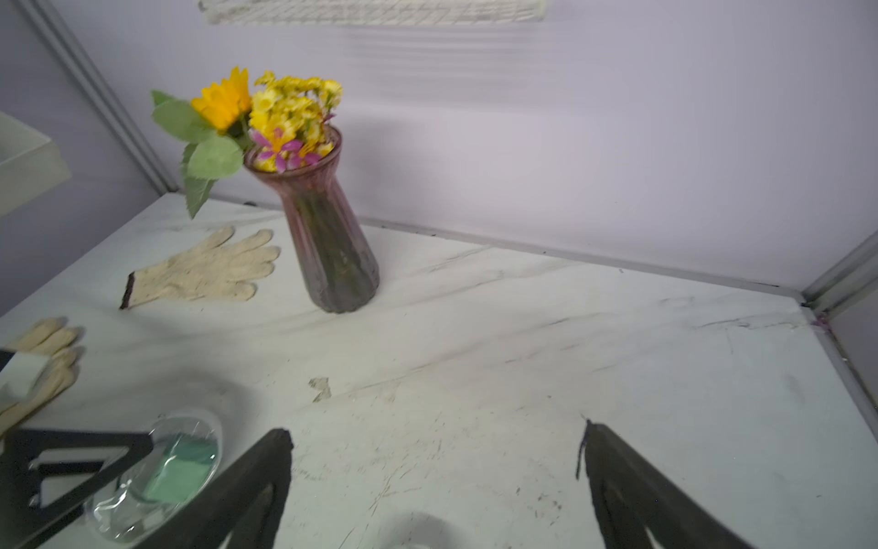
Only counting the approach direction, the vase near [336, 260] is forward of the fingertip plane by 28.5cm.
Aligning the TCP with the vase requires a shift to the left.
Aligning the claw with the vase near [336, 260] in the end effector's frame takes 12.3cm to the left and 7.5cm down.
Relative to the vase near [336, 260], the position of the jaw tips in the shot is lower.
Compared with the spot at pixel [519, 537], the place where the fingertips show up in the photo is higher.
